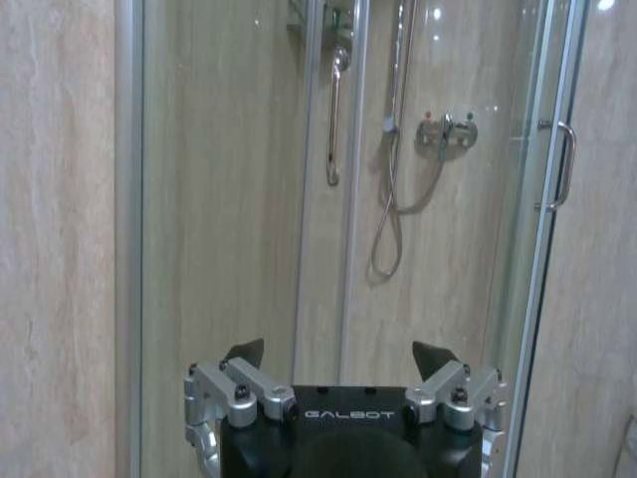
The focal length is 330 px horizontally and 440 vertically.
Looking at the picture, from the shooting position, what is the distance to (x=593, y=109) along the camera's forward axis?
940 millimetres

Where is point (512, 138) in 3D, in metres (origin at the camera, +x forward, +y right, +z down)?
(1.051, 0.614, -0.247)

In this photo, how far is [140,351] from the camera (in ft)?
2.097

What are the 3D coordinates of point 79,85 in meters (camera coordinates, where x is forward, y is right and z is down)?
(0.497, -0.365, -0.177)

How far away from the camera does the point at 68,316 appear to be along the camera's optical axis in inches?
20.60

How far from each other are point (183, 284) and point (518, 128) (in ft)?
3.405

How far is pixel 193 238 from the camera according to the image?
0.652 m

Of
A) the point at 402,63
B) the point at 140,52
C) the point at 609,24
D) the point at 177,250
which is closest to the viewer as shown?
the point at 140,52

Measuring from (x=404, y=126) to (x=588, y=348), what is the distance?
78.7cm

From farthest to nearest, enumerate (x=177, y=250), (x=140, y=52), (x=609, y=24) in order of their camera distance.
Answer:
(x=609, y=24)
(x=177, y=250)
(x=140, y=52)

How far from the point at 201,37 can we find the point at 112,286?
37.9 cm

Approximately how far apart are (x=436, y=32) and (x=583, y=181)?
22.45 inches

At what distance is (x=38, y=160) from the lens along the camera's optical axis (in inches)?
18.23

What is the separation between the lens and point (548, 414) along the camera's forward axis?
107.1 centimetres

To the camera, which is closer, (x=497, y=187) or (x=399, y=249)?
(x=497, y=187)

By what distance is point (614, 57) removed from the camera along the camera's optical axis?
902 millimetres

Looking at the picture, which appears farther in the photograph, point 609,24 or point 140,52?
point 609,24

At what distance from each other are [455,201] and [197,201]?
2.825 feet

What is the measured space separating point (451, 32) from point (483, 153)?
319 mm

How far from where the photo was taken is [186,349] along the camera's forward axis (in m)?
0.687

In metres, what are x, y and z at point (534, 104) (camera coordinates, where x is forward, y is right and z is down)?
(1.010, 0.662, -0.318)

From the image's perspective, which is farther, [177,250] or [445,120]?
[445,120]

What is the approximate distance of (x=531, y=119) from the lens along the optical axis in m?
1.024
